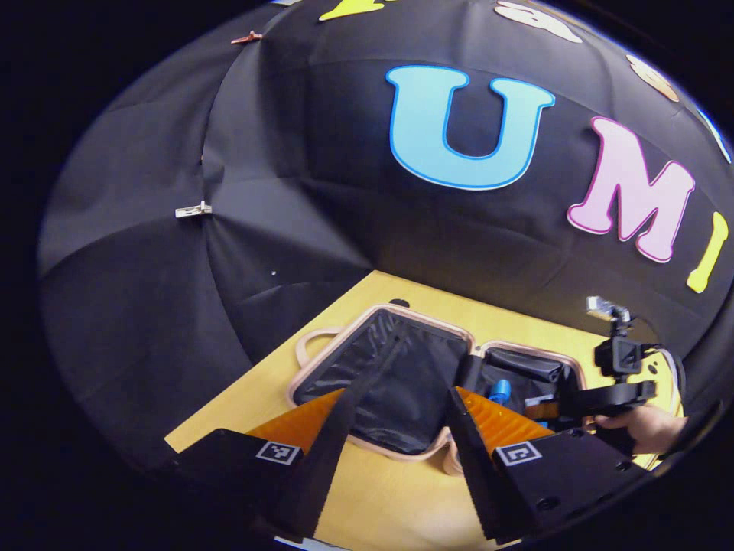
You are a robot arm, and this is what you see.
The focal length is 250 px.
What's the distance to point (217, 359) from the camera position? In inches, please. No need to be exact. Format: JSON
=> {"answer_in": 23}
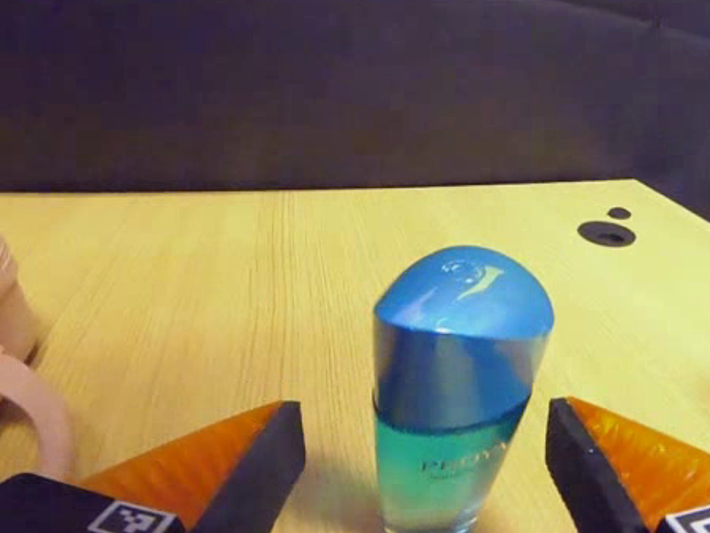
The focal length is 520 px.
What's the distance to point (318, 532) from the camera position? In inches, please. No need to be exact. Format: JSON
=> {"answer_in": 7}
